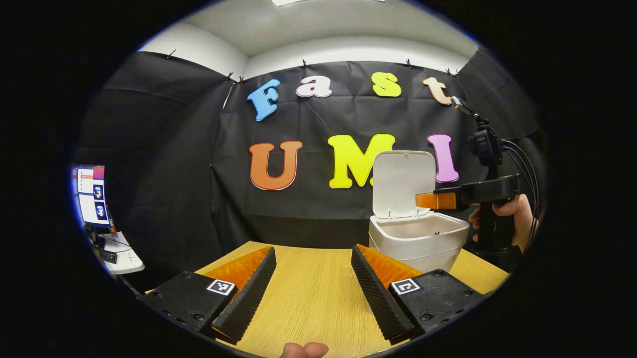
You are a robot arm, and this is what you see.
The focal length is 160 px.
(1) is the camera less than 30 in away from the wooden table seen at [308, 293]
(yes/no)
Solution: Yes
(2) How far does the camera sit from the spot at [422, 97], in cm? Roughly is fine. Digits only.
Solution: 72
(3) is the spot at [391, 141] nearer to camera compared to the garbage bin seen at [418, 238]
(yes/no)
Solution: No
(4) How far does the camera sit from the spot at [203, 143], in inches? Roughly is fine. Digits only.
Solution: 31
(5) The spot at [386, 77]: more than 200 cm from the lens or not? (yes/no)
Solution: No
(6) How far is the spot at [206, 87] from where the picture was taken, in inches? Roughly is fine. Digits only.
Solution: 28
